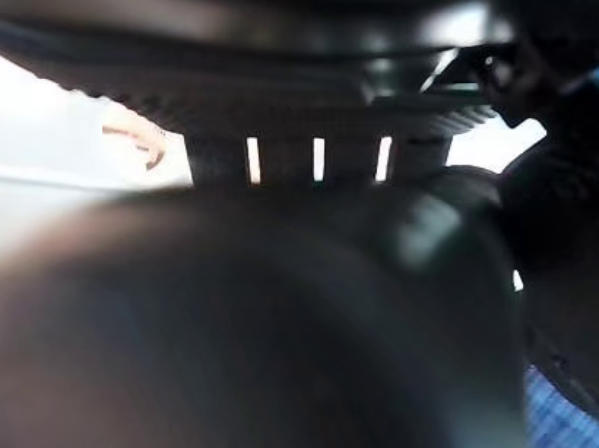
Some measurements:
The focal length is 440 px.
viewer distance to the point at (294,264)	5 centimetres
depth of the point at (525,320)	6 centimetres
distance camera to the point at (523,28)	5 centimetres
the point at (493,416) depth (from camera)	5 centimetres
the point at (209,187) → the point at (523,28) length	5 centimetres
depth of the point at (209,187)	7 centimetres
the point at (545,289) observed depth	6 centimetres
